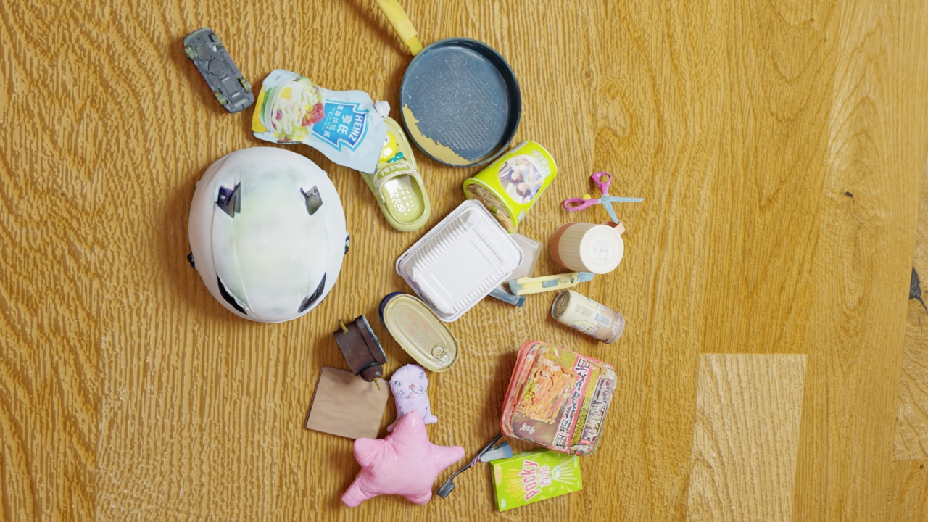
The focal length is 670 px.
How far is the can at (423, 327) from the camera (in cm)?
104.6
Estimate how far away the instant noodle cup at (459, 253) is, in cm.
102.7
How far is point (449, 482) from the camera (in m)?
1.093
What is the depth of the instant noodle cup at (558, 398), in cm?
110.5
